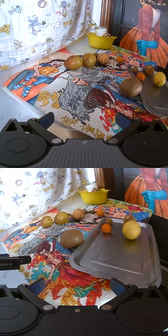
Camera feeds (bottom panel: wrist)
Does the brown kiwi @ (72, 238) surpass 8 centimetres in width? No
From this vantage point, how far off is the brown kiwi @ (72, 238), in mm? 251
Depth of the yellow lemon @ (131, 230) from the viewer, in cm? 24.0
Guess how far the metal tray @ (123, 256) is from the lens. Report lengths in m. 0.227
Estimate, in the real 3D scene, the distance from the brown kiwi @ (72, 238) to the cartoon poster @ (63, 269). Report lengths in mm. 82
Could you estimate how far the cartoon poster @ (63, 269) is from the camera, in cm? 22.5
